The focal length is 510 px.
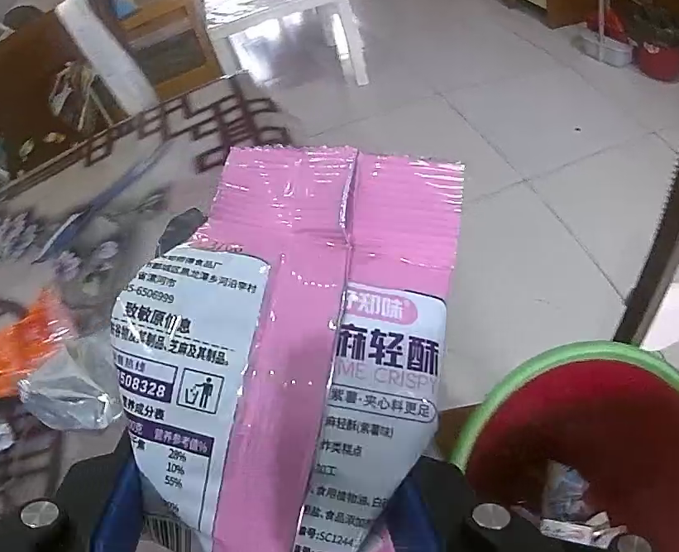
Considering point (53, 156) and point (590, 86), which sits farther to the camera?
point (590, 86)

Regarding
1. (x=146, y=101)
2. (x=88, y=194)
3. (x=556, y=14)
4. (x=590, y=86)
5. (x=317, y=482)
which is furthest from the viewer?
(x=556, y=14)

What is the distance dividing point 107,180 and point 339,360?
534mm

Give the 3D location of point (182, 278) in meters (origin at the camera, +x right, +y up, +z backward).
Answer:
(-0.032, 0.000, -0.100)

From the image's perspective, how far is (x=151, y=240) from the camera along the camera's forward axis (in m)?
0.448

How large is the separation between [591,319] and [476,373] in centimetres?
31.7

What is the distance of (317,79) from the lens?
2.067 m

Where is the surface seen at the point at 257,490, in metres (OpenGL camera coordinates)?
(-0.016, -0.043, -0.095)

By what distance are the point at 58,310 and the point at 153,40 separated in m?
1.743

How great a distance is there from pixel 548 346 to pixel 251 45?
2114 millimetres

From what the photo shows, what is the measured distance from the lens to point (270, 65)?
2235 mm

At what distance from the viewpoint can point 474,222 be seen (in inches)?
53.92

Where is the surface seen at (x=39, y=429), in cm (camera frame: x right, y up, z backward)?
(-23.2, -12.2, -33.4)

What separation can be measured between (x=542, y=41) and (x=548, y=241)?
1165mm

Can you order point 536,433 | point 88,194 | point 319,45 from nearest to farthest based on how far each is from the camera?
point 536,433
point 88,194
point 319,45

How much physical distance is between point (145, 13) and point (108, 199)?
1495mm

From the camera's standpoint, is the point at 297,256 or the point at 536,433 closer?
the point at 297,256

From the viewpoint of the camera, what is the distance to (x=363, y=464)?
9.4 centimetres

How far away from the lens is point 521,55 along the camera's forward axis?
187.3 centimetres

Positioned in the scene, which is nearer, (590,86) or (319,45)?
(590,86)

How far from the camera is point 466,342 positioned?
1.147 m

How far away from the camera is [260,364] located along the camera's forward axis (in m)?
0.095

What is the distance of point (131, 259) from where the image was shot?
43.9 centimetres
